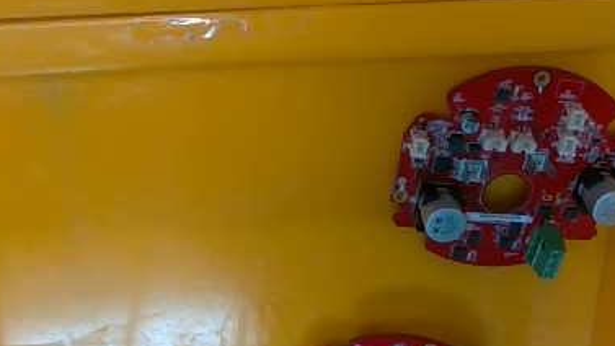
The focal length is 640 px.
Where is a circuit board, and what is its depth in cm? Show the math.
Location: (545, 133)
Opposite edges: (397, 204), (607, 131)
Size in the image = sqrt((607 - 397)**2 + (204 - 131)**2) = 222 px
Actual size ~ 8.4 cm
Distance from the camera = focal length * actual size / size in the image = 640 * 8.4 / 222 = 24.2 cm
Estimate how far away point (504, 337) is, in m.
0.287
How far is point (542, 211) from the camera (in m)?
0.259
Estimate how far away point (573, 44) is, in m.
0.177
